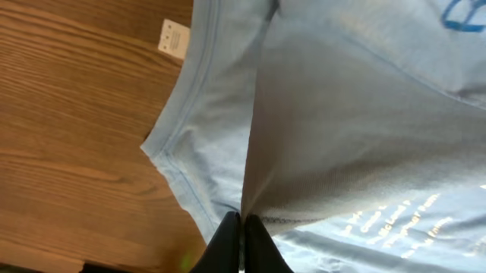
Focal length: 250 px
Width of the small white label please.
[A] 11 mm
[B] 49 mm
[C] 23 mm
[C]
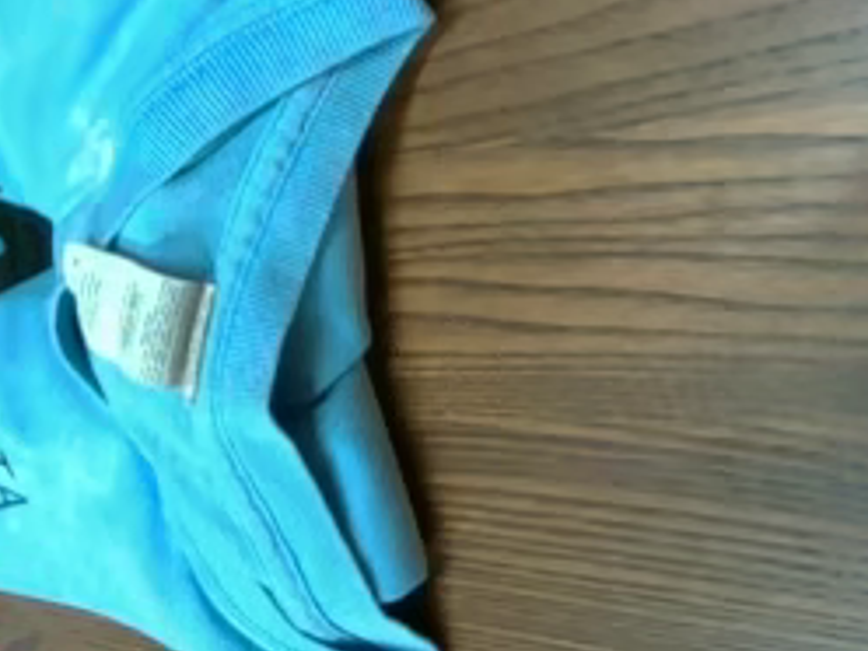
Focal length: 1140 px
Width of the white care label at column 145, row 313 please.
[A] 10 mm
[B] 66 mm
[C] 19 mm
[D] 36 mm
[D]
